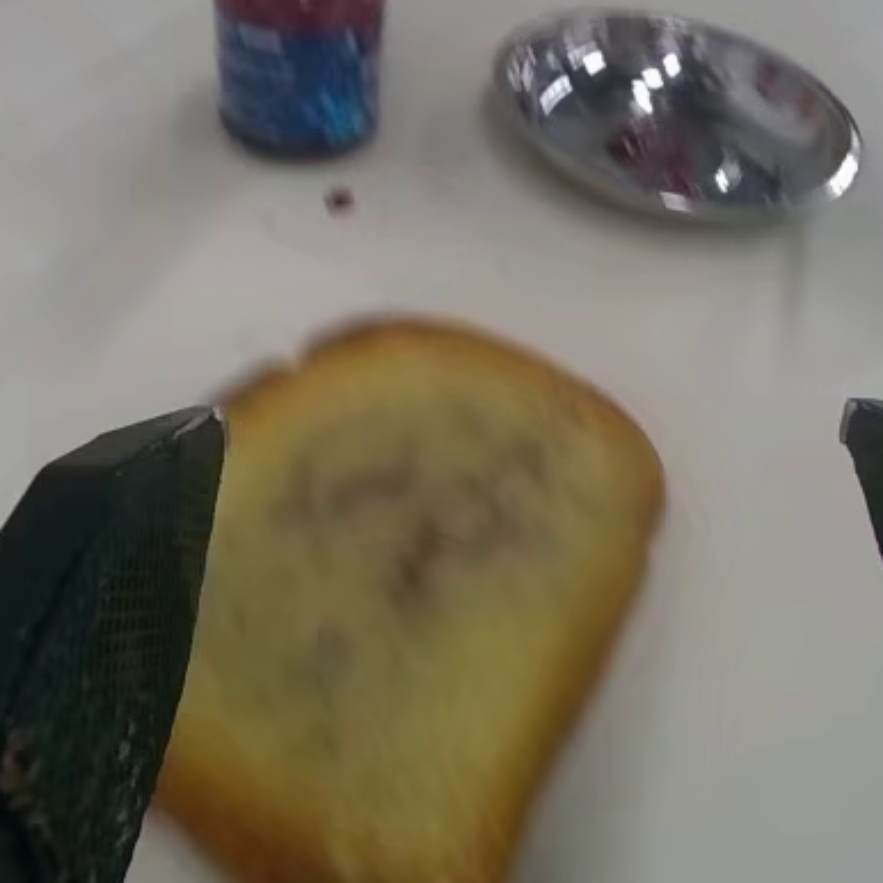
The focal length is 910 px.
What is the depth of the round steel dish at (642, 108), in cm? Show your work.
Actual span ≈ 14.0 cm
Endpoints: (495, 72), (859, 163)
Span in pixels = sqrt((859 - 495)^2 + (163 - 72)^2) = 375 px
Depth = focal length * actual span / span in pixels = 910 * 14.0 / 375 = 34.0 cm
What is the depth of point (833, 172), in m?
0.329
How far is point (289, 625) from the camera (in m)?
0.175
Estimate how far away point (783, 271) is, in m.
0.318
